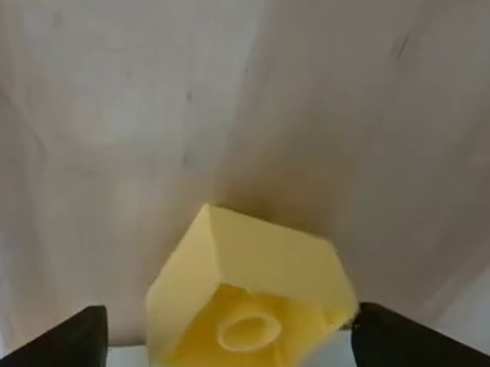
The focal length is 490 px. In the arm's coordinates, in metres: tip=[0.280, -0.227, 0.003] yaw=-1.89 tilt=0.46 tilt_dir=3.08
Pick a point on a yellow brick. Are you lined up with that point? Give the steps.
Yellow brick: at (249, 294)
Spot straight below the gripper: (234, 323)
Offset right in the picture ≈ 0.002 m
Offset up in the picture ≈ 0.014 m
Picture right, in the arm's axes = (cos(yaw), sin(yaw)) = (cos(-1.89), sin(-1.89)) = (-0.314, -0.949)
Picture up, in the arm's axes = (-sin(yaw), cos(yaw)) = (0.949, -0.314)
Move = offset right * picture right + offset up * picture up = 0.002 * (-0.314, -0.949) + 0.014 * (0.949, -0.314) = (0.013, -0.006) m
Target = tip + move = (0.280, -0.227) + (0.013, -0.006) = (0.293, -0.233) m
Distance to move = sqrt(0.013^2 + (-0.006)^2) = 0.014 m
Lined up (within 0.02 m)? 0.014 < 0.02, so yes
